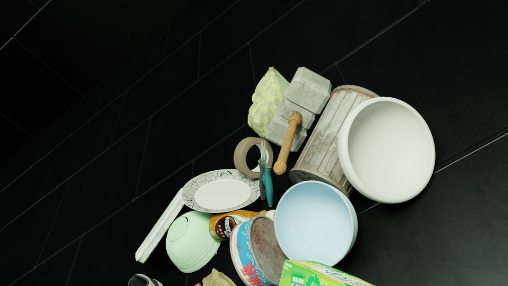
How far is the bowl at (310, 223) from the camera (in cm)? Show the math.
Edges: (315, 180), (316, 262)
Real size parallel to the image plane ≈ 14.1 cm
Size in pixels = √((316 − 315)² + (262 − 180)²) = 82 px
Focal length ≈ 430 px
Distance from the camera = focal length × real size ÷ size in pixels = 430 × 14.1 ÷ 82 = 73.9 cm
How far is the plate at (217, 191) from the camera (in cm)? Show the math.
Edges: (181, 194), (259, 187)
Real size parallel to the image plane ≈ 18.2 cm
Size in pixels = √((259 − 181)² + (194 − 187)²) = 78 px
Distance from the camera = focal length × real size ÷ size in pixels = 430 × 18.2 ÷ 78 = 100.3 cm
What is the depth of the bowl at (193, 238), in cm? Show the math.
Edges: (192, 210), (192, 272)
Real size parallel to the image plane ≈ 14.2 cm
Size in pixels = 272 − 210 = 62 px
Distance from the camera = focal length × real size ÷ size in pixels = 430 × 14.2 ÷ 62 = 98.5 cm
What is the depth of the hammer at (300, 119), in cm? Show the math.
Edges: (325, 77), (275, 173)
Real size parallel to the image plane ≈ 21.3 cm
Size in pixels = √((325 − 275)² + (173 − 77)²) = 108 px
Distance from the camera = focal length × real size ÷ size in pixels = 430 × 21.3 ÷ 108 = 84.8 cm
